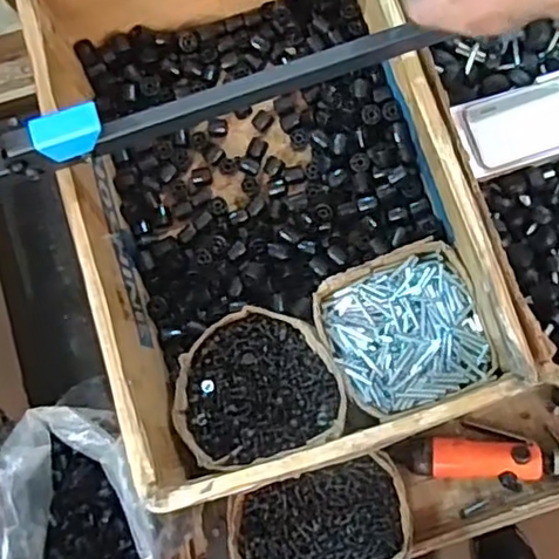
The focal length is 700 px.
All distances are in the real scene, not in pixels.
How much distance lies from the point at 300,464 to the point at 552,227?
351 mm

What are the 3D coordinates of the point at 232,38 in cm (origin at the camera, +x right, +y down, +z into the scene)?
(-5.4, -28.4, 81.9)

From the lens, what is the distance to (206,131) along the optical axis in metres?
0.804

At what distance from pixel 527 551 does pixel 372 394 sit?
821 millimetres

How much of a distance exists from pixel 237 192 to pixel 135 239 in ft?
0.410

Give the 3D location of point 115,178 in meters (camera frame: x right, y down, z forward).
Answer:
(-0.180, -0.112, 0.790)

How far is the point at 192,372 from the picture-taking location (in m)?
0.709

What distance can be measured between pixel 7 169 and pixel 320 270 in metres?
0.317

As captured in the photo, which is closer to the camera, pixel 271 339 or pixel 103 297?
pixel 103 297

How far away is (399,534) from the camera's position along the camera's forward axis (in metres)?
0.695

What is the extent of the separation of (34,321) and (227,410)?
0.295 metres

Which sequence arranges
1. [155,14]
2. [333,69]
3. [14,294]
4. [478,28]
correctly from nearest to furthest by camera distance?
[478,28]
[333,69]
[155,14]
[14,294]

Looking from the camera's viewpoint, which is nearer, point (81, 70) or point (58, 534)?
point (58, 534)

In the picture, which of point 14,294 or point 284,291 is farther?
point 14,294

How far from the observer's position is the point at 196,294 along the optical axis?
2.471ft

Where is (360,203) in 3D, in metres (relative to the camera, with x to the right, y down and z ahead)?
(0.090, -0.084, 0.761)

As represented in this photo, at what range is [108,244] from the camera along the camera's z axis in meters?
0.680

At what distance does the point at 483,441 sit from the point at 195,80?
52.1 cm

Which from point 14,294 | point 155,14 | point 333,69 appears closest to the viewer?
point 333,69

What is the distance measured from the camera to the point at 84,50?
31.20 inches

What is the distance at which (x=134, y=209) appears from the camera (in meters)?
0.780

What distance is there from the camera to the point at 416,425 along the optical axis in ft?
1.901

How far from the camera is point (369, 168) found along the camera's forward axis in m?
0.756
